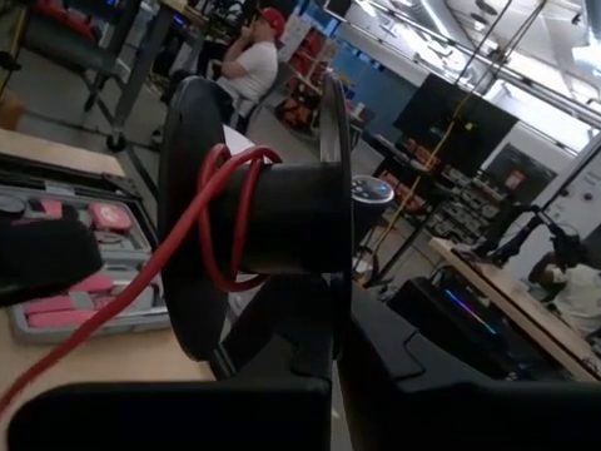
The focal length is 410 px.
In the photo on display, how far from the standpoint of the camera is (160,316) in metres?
0.512

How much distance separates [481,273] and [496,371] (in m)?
0.558

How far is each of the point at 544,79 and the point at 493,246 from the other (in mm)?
3063

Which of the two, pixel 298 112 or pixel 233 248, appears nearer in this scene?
pixel 233 248

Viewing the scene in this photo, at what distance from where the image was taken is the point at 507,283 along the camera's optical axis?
2380 millimetres

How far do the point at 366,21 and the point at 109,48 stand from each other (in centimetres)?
351.4

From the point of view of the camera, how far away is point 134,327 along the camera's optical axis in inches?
19.18

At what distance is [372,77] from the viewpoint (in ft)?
17.201

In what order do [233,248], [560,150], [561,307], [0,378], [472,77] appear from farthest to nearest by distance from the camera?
[472,77] → [560,150] → [561,307] → [0,378] → [233,248]

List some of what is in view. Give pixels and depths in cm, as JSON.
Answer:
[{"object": "black spool", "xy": [267, 213], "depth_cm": 11.3}]

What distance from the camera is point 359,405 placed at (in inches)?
3.03

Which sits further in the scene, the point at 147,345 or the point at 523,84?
the point at 523,84

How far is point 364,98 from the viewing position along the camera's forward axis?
17.423ft

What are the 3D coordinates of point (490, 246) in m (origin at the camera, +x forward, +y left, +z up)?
(2.588, -1.201, -0.131)

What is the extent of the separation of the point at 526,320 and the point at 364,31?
4.337 metres

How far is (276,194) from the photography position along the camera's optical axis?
114mm

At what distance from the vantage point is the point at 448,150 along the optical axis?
2.439m

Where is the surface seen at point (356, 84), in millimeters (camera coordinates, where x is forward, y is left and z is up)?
(5309, -722, 1834)
